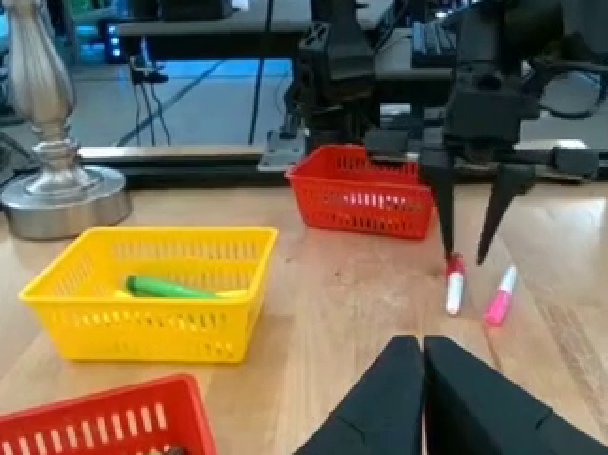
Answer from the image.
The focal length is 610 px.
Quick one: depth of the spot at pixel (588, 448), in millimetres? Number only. 62
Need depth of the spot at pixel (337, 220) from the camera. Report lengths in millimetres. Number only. 607
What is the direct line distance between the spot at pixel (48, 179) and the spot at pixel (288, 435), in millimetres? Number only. 433
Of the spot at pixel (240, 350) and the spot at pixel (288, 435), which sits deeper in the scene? spot at pixel (240, 350)
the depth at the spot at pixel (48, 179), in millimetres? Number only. 659
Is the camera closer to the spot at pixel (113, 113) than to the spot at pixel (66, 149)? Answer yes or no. No
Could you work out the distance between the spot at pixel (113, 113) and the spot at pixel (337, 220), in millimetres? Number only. 3595
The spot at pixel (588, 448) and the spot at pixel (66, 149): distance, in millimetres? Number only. 663
